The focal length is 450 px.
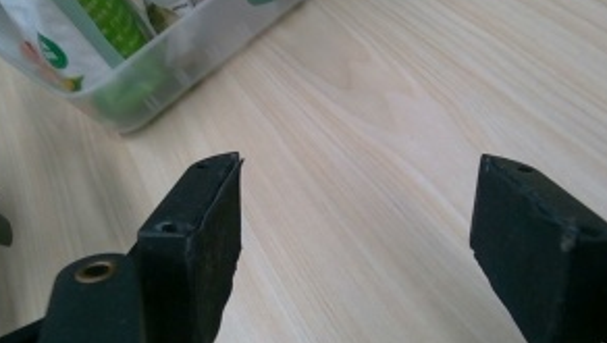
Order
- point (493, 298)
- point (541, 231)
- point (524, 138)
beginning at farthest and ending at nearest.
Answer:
point (524, 138), point (493, 298), point (541, 231)

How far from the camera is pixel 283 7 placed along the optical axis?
1.004 ft

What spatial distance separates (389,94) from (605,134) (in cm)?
10.5

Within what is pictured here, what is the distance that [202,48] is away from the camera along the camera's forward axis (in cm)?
28.2

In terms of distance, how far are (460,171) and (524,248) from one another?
13.7 centimetres

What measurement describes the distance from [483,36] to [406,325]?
0.166 meters

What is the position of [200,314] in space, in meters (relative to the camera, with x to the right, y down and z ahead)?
(-0.017, 0.023, 0.074)

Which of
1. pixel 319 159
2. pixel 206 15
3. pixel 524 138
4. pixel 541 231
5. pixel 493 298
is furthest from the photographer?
pixel 206 15

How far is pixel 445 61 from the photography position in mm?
250

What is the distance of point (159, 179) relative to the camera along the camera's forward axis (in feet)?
0.894

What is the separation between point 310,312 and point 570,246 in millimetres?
147

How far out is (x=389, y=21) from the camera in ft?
0.922

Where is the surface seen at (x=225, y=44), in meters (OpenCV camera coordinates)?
(-0.051, -0.083, 0.294)

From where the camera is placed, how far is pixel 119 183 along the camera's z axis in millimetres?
281

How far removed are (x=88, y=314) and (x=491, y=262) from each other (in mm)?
76

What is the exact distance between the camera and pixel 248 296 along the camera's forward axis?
0.704ft

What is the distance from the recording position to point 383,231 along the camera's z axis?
0.209 meters

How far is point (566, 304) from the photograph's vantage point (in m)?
0.071

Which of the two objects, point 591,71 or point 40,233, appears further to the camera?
point 40,233

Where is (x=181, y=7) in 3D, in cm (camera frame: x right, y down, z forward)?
(-7.3, -9.9, 26.9)

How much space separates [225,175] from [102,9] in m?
0.207

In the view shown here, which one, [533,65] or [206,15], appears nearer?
[533,65]

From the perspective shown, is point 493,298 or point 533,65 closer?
point 493,298
